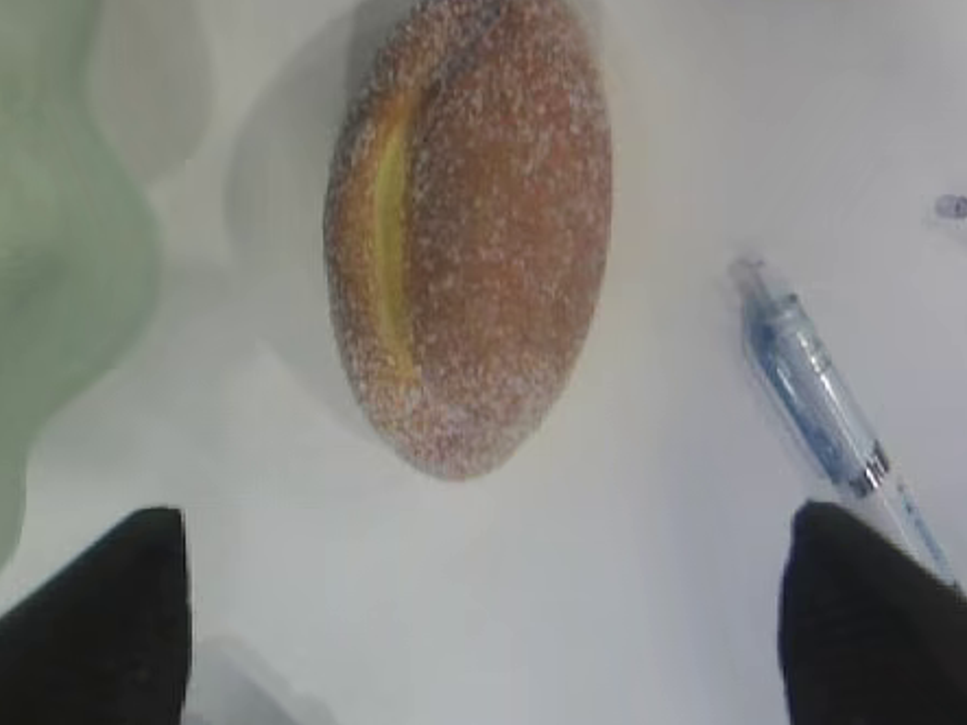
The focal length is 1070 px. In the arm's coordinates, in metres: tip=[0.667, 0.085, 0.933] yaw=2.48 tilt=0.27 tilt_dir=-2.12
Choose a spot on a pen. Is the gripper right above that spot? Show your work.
Pen: pixel (782, 339)
Where the gripper would land: (492, 399)
Error right in the image ≈ 0.071 m
Error up in the image ≈ 0.007 m
Image right, in the arm's axes = (cos(yaw), sin(yaw)) = (cos(2.48), sin(2.48)) = (-0.789, 0.614)
Image up, in the arm's axes = (-sin(yaw), cos(yaw)) = (-0.614, -0.789)
Move = error right * image right + error up * image up = 0.071 * (-0.789, 0.614) + 0.007 * (-0.614, -0.789) = (-0.060, 0.038) m
Goal = tip + move = (0.667, 0.085) + (-0.060, 0.038) = (0.607, 0.123) m
Distance to move = sqrt((-0.060)^2 + 0.038^2) = 0.071 m
Lined up (within 0.02 m)? 0.071 >= 0.02, so no
